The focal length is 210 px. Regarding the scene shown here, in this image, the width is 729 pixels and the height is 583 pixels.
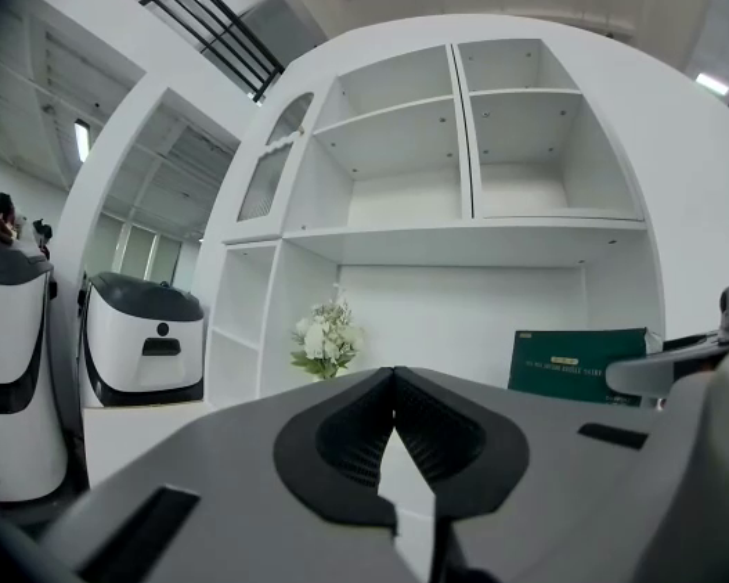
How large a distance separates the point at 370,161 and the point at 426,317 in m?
0.499

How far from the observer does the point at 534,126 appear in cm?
30.3

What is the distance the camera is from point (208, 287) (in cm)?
112.2

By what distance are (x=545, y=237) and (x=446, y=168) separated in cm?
41.4

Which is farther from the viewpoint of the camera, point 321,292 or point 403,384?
point 321,292

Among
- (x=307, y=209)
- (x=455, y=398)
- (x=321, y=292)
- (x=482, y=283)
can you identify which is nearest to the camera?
(x=455, y=398)

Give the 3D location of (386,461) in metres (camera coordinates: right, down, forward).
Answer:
(0.046, 0.450, 0.475)

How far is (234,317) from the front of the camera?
629mm

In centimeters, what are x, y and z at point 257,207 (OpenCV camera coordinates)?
(-30.2, -22.8, 53.0)

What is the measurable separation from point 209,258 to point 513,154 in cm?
160.0

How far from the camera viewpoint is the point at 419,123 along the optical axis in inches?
15.83

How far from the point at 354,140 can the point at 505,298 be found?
1.903 ft

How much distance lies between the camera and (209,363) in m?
0.561

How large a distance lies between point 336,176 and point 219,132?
1.647m

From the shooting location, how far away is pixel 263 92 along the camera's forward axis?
5.098 feet

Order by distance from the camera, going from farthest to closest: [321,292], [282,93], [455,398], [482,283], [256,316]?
[282,93] → [256,316] → [321,292] → [482,283] → [455,398]

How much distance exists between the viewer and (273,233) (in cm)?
46.1

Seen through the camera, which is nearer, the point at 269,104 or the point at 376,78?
the point at 376,78

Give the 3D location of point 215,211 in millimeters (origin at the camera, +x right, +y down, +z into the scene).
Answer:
(-1090, -547, 1295)

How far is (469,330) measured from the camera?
0.471m

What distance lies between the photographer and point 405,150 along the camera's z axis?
1.640ft

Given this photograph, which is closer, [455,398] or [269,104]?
[455,398]

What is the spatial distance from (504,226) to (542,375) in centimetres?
20.4
